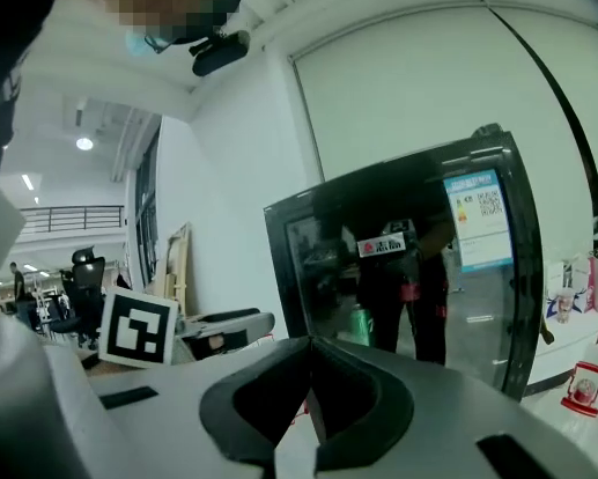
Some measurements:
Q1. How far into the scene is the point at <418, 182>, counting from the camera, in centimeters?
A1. Estimated at 18.7 cm.

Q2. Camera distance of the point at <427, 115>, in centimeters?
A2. It's about 70.9 cm away.

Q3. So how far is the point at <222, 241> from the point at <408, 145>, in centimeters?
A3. It's about 138.6 cm.

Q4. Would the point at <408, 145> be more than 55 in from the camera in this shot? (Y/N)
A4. N.

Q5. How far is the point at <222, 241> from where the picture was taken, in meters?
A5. Around 1.306 m.

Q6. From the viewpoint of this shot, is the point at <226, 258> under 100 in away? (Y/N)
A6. Y.

